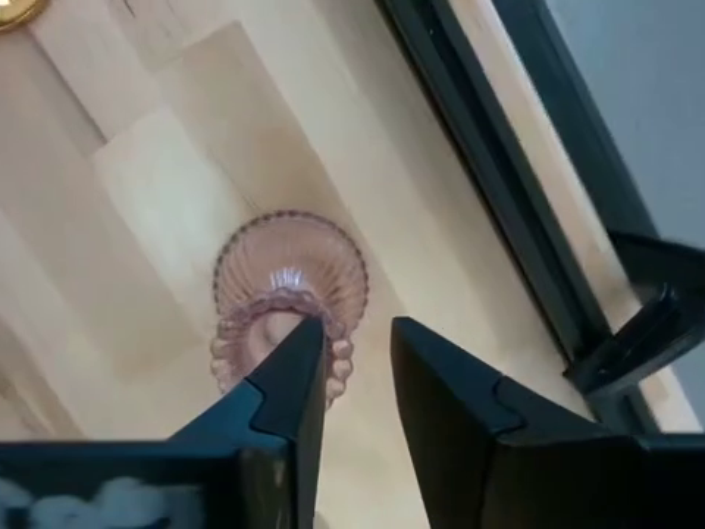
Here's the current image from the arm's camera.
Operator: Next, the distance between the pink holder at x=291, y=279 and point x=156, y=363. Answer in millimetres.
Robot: 77 millimeters.
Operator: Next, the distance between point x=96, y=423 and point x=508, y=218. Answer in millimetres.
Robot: 213 millimeters.
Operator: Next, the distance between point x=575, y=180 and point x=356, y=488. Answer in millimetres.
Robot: 177 millimeters.
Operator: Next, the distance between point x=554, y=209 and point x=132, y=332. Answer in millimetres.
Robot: 195 millimeters.
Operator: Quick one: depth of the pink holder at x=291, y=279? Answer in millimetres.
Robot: 209 millimeters.
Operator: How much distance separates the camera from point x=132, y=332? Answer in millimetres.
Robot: 216 millimeters.
